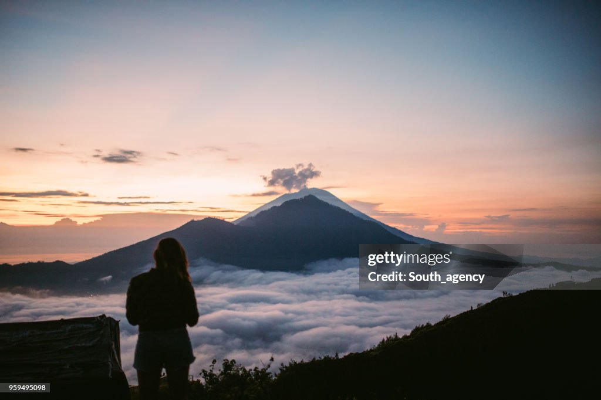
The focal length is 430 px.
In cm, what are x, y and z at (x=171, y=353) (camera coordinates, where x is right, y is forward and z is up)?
(-160, 534, -192)

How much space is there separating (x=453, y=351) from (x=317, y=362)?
3.68 metres

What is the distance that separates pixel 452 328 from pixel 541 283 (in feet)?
27.3

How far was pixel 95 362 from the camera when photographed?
6.83 meters

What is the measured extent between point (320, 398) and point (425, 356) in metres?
3.28

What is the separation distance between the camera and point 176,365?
5.39m

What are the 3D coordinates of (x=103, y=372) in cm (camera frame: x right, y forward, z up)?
(-306, 666, -268)

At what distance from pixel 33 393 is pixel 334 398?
5998 millimetres

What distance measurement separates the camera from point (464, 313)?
42.8 ft

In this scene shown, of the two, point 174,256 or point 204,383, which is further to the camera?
point 204,383

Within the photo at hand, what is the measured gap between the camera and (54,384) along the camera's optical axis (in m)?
6.47

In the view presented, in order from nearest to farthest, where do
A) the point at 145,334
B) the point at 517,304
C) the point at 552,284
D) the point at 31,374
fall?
1. the point at 145,334
2. the point at 31,374
3. the point at 517,304
4. the point at 552,284

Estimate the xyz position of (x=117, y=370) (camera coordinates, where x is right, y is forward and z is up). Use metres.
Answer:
(-2.92, 6.86, -2.73)

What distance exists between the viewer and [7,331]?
745cm

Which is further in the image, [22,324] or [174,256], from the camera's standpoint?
[22,324]

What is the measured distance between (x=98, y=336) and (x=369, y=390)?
6.31 metres

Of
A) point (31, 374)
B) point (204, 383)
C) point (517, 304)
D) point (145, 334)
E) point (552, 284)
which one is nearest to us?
point (145, 334)

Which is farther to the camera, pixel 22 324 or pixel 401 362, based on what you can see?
pixel 401 362

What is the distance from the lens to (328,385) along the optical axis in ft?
34.8

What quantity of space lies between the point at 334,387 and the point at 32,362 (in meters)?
6.62

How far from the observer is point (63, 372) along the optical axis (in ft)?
21.9

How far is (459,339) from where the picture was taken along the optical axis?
37.8 ft

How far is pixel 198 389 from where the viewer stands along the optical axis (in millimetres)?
9531
